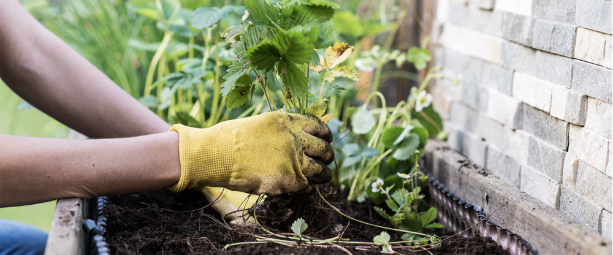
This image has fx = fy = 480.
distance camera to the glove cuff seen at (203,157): 58.5cm
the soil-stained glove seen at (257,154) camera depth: 59.6cm
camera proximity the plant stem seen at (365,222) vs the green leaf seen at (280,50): the green leaf
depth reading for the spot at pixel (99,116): 76.5cm
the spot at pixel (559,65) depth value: 62.7cm
